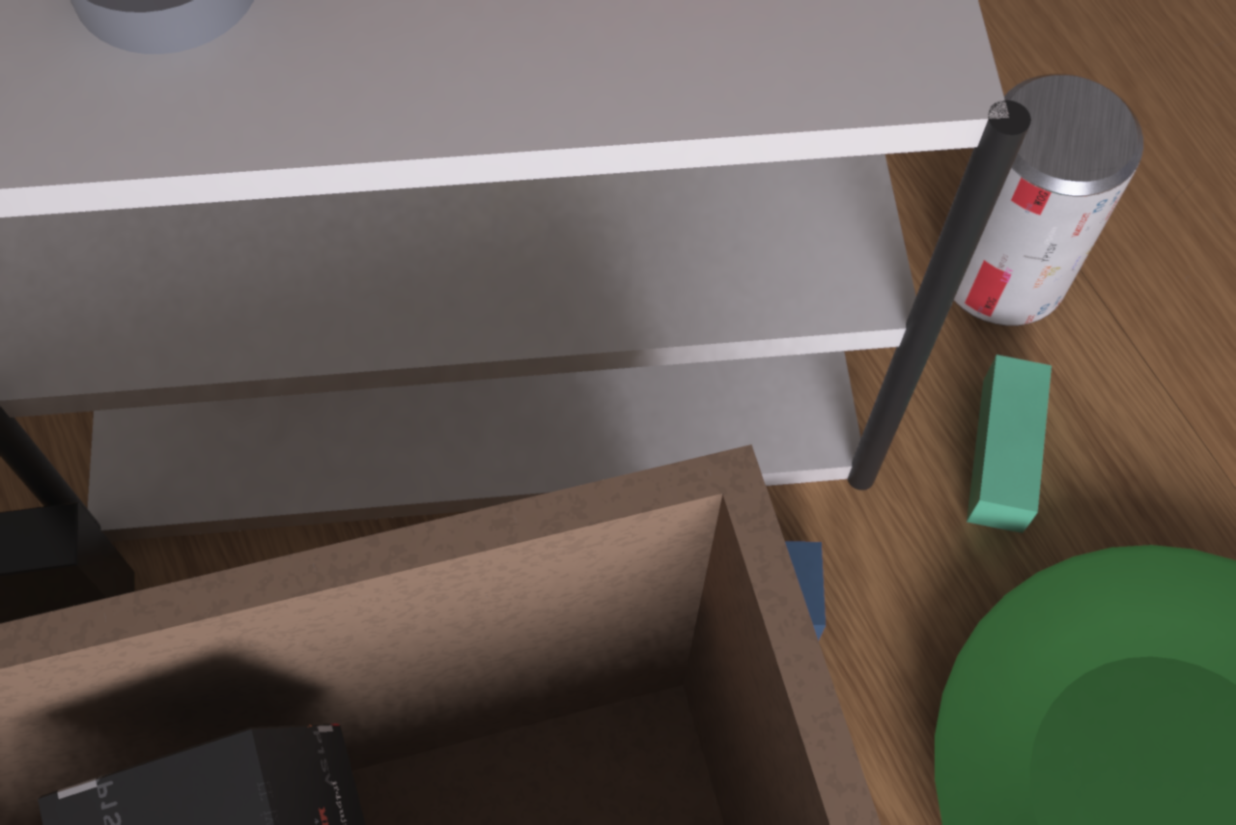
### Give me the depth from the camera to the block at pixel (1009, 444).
68.2 centimeters.

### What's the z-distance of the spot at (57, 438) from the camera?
70.3 centimeters.

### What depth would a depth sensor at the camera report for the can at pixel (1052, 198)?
63.8 centimeters.

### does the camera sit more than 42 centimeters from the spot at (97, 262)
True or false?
True.

